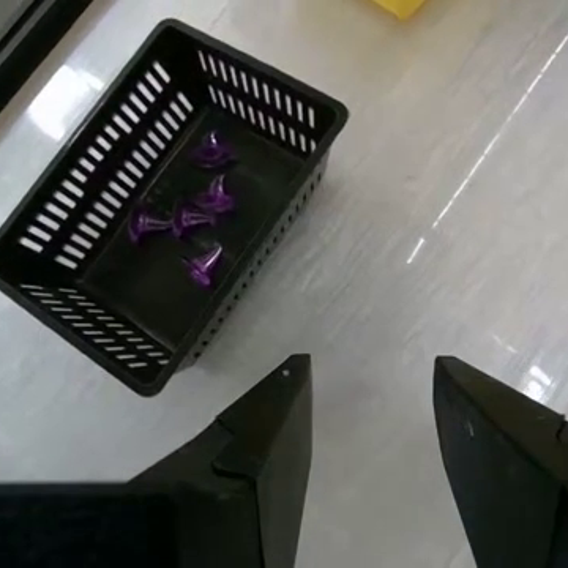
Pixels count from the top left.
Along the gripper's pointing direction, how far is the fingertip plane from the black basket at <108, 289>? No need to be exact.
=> 6 inches
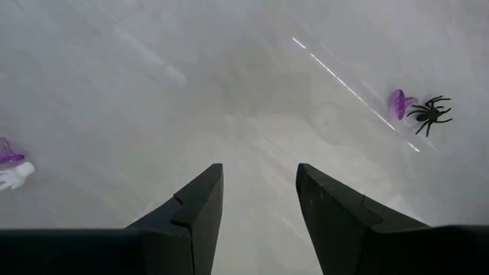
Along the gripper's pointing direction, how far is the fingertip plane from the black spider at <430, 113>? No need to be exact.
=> 4 inches
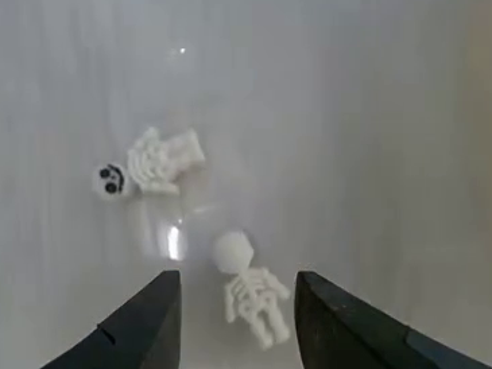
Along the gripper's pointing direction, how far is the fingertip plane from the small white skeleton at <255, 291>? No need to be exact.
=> 1 inch
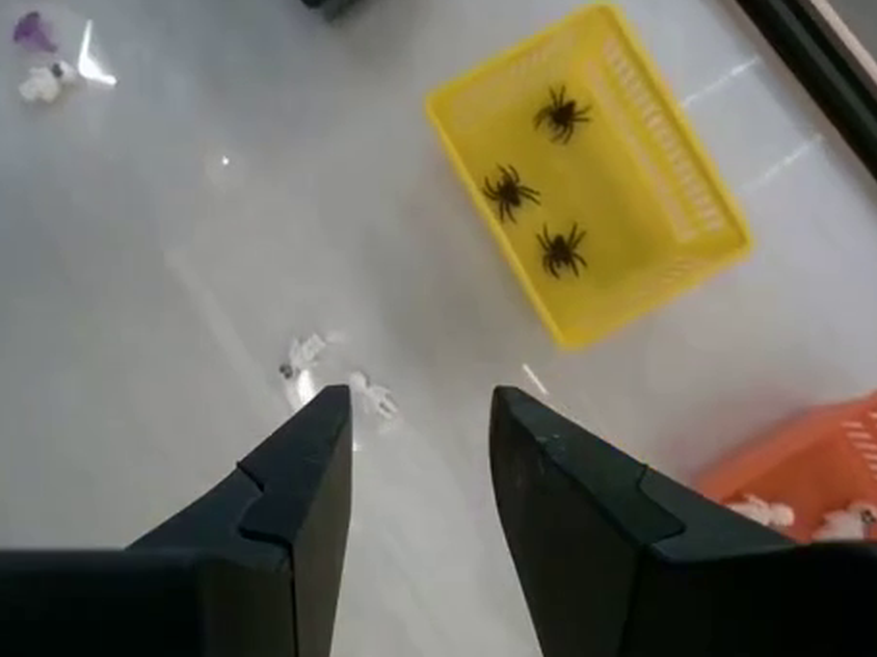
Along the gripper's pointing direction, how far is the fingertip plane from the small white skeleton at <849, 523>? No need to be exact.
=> 7 inches
